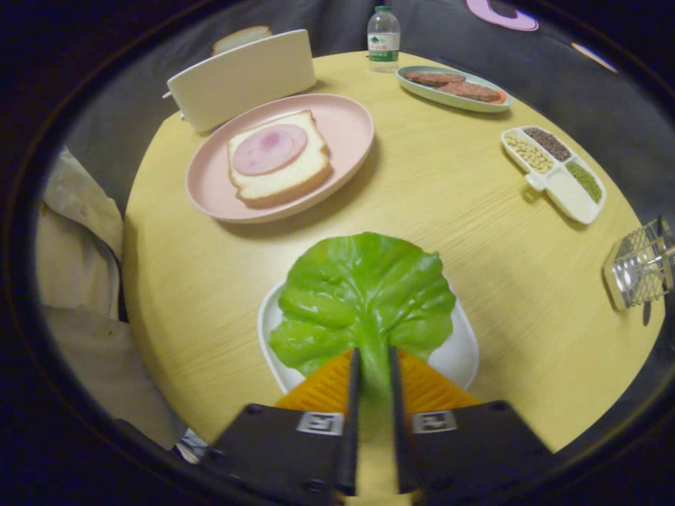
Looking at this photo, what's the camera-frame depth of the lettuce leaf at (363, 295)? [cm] ~13.7 centimetres.
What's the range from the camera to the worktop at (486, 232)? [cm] ~16.0 centimetres.
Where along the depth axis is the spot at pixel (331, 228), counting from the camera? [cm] ~17.9 centimetres.
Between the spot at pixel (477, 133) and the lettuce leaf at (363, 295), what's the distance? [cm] ~25.6 centimetres.
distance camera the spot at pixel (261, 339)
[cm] ~14.5 centimetres.
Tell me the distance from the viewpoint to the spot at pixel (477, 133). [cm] ~20.4 centimetres.
